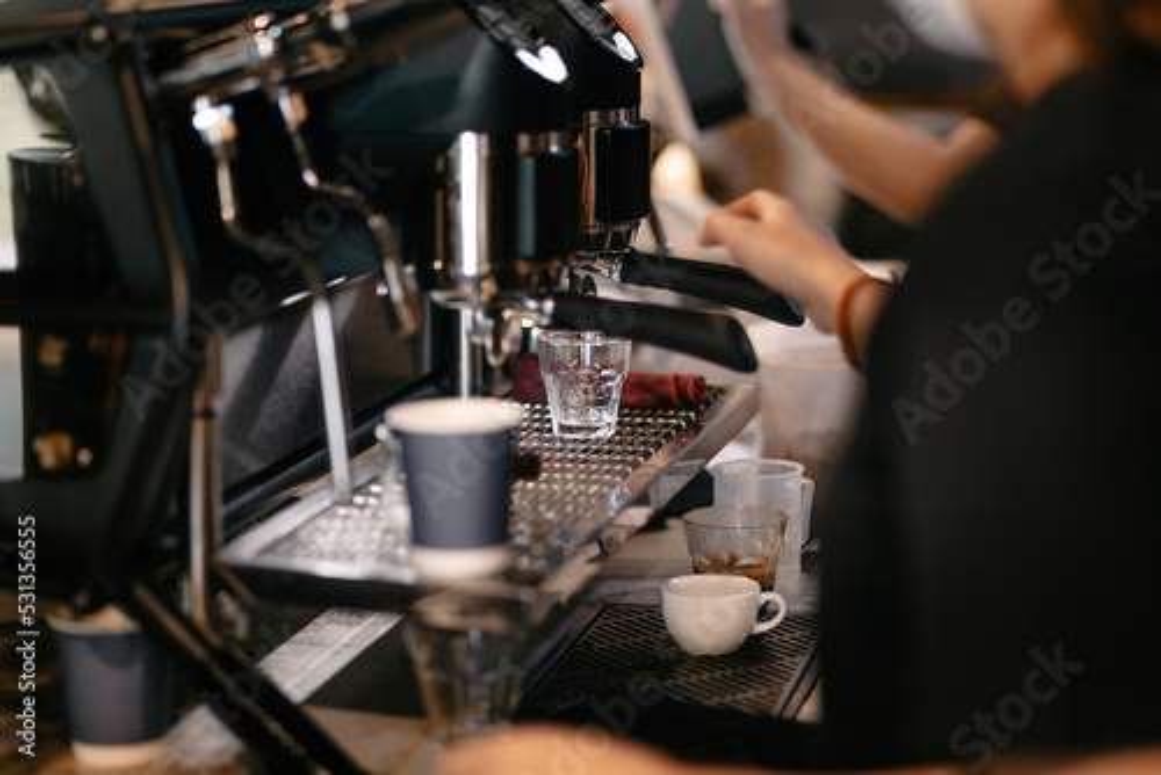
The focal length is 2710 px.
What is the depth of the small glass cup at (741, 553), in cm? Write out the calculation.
Opposite edges: (682, 521), (787, 521)
Real size ~ 7.1 cm
Size in pixels = 787 - 682 = 105 px
Depth = focal length * real size / size in pixels = 2710 * 7.1 / 105 = 183.2 cm
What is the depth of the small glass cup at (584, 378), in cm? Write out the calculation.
Opposite edges: (584, 331), (584, 440)
Real size ~ 7.5 cm
Size in pixels = 440 - 331 = 109 px
Depth = focal length * real size / size in pixels = 2710 * 7.5 / 109 = 186.5 cm
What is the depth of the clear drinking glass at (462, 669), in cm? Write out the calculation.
Opposite edges: (446, 594), (446, 743)
Real size ~ 8.5 cm
Size in pixels = 743 - 594 = 149 px
Depth = focal length * real size / size in pixels = 2710 * 8.5 / 149 = 154.6 cm
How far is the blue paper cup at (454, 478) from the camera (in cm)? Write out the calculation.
Opposite edges: (454, 397), (454, 581)
Real size ~ 10.4 cm
Size in pixels = 581 - 397 = 184 px
Depth = focal length * real size / size in pixels = 2710 * 10.4 / 184 = 153.2 cm
